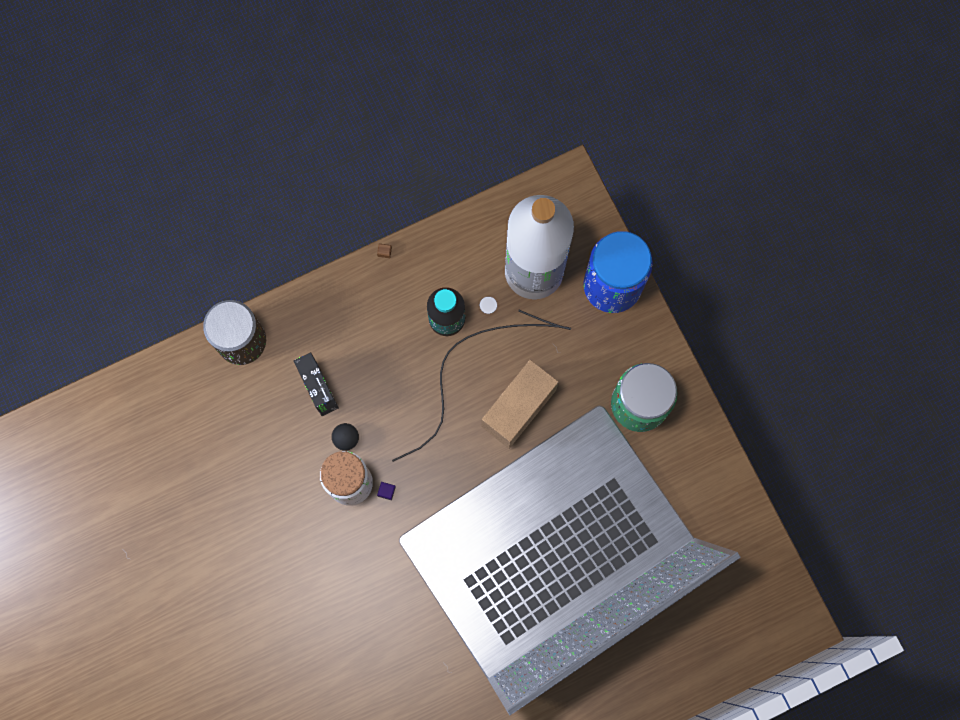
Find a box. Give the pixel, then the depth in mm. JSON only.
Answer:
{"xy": [316, 384], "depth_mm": 2026}

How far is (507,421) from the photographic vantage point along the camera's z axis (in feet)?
6.640

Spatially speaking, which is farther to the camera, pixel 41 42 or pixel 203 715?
pixel 41 42

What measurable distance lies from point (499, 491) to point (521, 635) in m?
0.206

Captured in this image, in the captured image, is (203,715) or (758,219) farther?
(758,219)

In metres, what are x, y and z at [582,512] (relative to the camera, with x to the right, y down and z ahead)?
(0.147, 0.219, 2.059)

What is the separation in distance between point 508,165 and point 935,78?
0.912 meters

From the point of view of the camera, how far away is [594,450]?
2078 millimetres

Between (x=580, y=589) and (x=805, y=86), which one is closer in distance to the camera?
(x=580, y=589)

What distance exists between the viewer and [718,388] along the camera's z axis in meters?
2.861

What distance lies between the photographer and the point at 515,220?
1.897m

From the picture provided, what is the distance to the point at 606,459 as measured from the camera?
2075 millimetres

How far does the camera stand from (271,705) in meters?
2.019

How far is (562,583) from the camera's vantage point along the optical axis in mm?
2040

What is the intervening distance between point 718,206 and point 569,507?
42.57 inches

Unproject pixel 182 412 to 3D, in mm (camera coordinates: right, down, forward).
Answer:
(-436, 77, 2100)

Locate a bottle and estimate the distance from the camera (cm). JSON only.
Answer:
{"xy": [446, 311], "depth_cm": 201.8}

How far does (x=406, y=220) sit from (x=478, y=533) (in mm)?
1035

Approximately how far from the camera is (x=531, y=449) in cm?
207.9
